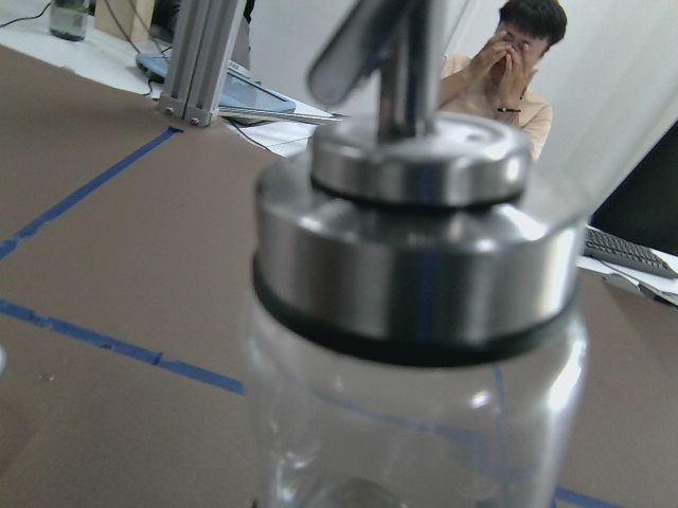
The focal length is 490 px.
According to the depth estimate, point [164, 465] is 0.248 m from the camera.
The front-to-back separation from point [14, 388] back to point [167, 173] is 0.265 m.
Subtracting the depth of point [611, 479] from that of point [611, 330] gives 0.196 m.
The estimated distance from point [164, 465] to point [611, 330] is 0.482 m.
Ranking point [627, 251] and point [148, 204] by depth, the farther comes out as point [627, 251].
